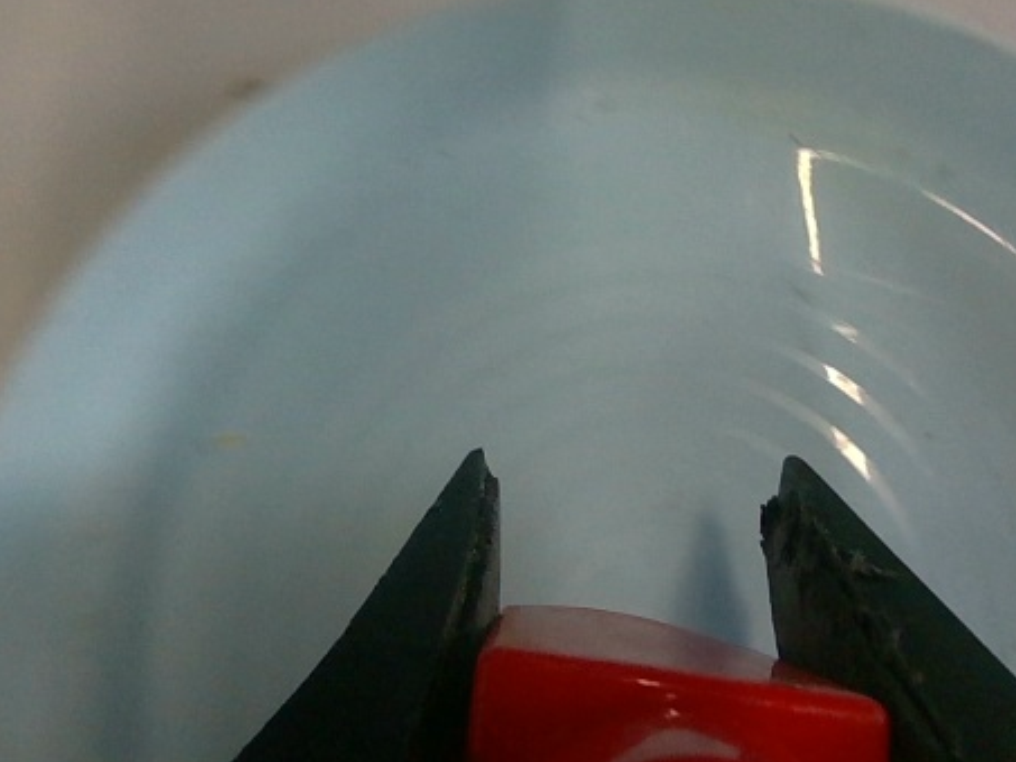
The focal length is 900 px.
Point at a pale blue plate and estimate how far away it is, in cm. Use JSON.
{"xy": [647, 238], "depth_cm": 14.9}
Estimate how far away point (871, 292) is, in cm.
14.3
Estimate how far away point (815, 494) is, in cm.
8.9
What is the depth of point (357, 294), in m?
0.147
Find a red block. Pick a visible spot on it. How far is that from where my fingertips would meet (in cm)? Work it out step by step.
Where the fingertips would meet: pixel (630, 479), depth ≈ 10.1 cm
Red block: pixel (595, 702), depth ≈ 6.8 cm
Ahead = object depth − fingertip depth = 6.8 − 10.1 = -3.3 cm
Right of the fingertips ≈ -0.6 cm
Down from the fingertips ≈ 1.0 cm
Straight-line distance = √(ahead² + right² + down²) = √((-3.3)² + (-0.6)² + 1.0²) = 3.5 cm
